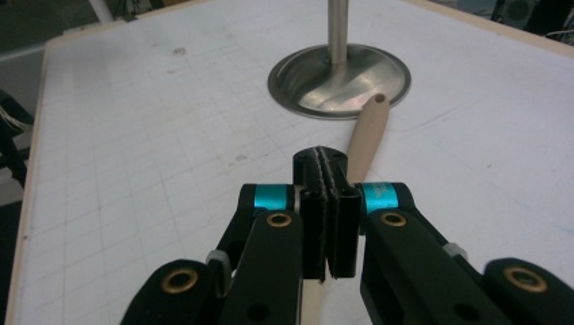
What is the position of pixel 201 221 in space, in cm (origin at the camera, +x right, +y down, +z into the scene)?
(-5.9, 4.1, 20.1)

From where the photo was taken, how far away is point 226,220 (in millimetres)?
199

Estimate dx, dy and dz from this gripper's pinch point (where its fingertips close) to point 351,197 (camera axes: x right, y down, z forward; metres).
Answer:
(0.008, 0.002, -0.038)

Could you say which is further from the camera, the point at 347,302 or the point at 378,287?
the point at 347,302

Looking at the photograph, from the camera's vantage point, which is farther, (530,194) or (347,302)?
(530,194)

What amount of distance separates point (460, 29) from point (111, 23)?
564 mm

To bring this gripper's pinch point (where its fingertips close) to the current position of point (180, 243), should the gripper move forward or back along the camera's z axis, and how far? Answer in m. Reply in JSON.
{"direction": "forward", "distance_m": 0.079}

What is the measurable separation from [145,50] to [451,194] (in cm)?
41.6

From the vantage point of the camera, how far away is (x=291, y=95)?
29.0cm

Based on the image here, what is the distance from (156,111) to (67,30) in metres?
2.65

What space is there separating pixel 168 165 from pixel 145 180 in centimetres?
2.1

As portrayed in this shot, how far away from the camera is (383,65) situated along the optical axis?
12.04 inches

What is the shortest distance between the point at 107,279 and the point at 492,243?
230mm

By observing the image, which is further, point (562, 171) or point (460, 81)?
point (460, 81)

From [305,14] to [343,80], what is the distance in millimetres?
212

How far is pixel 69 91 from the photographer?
1.157 feet

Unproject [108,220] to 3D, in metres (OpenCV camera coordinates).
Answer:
(-0.127, 0.042, 0.210)

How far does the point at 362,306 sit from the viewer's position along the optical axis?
0.502ft

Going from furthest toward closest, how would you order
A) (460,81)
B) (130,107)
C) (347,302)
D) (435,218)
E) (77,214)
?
1. (130,107)
2. (460,81)
3. (77,214)
4. (435,218)
5. (347,302)

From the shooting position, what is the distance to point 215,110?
0.956 feet

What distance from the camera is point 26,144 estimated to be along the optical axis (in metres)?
1.35

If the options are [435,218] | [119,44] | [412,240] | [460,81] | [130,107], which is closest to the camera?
[412,240]

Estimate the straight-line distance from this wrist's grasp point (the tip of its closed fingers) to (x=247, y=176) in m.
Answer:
0.12

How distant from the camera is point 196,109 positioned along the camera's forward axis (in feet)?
0.97

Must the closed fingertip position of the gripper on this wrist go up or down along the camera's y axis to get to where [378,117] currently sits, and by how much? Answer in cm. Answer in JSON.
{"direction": "up", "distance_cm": 4.2}

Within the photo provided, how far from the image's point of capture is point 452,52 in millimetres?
326

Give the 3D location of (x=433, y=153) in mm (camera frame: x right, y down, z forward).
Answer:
(112, -6, 223)
